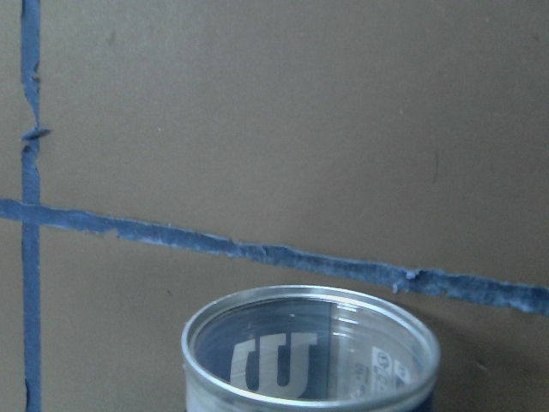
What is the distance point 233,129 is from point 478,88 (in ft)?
0.292

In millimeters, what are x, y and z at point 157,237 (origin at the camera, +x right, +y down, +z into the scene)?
(-51, 13, 174)

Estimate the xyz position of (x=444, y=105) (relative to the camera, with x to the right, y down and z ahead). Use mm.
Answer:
(59, -36, 139)

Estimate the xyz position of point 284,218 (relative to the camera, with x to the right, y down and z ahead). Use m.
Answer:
(0.004, 0.004, 0.159)

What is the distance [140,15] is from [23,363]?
17.8 centimetres

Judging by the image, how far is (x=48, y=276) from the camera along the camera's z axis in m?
0.191

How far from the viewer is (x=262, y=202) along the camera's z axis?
0.525 ft

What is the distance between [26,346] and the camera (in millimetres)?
200

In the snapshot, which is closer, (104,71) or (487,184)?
(487,184)

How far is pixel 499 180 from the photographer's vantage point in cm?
13.8

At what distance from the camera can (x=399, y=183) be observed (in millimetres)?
146

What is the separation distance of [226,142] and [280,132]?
0.023 meters

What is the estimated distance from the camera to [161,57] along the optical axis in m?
0.162

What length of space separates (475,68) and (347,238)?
7.4 cm

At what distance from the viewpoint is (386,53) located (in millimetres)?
141

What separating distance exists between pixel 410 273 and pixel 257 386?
0.243ft

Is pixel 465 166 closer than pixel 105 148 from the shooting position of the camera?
Yes

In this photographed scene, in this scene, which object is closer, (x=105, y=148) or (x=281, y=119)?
(x=281, y=119)

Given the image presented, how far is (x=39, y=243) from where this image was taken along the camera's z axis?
7.46 inches

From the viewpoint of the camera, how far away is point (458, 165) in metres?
0.140
